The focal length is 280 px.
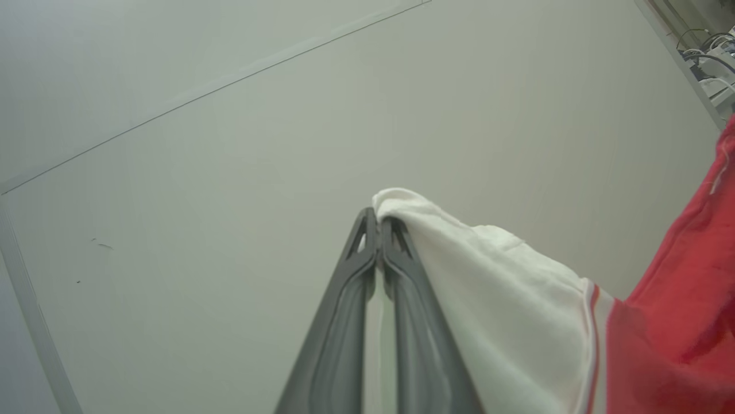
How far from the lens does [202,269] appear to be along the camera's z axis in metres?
0.384

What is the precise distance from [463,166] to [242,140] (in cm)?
33.0

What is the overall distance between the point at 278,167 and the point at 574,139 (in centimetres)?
48.3

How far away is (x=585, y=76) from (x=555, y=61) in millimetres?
63

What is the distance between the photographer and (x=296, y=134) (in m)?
0.393

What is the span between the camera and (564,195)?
0.450 meters

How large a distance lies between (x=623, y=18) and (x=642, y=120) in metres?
0.203

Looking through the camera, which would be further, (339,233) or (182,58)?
(182,58)

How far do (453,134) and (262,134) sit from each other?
28.4cm

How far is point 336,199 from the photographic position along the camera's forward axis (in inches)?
15.20

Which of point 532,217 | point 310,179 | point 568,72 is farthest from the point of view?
point 568,72

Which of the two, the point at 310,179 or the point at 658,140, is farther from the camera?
the point at 658,140

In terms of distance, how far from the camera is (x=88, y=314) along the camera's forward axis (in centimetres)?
40.5

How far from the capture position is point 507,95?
45.9 centimetres

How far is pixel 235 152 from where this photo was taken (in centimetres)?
39.6

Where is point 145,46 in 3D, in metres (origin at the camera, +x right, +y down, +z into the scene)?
(-0.435, -0.294, 0.528)

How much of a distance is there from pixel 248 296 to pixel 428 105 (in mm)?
385

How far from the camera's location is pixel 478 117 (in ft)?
1.449

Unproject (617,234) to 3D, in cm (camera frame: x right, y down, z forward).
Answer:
(41.5, 6.3, 45.3)

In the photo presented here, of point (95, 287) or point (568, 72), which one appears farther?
point (568, 72)

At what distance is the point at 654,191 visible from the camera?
0.468 m

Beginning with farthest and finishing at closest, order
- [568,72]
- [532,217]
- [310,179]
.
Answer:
[568,72]
[532,217]
[310,179]

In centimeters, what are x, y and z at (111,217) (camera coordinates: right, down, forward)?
(-38.6, 3.0, 40.7)
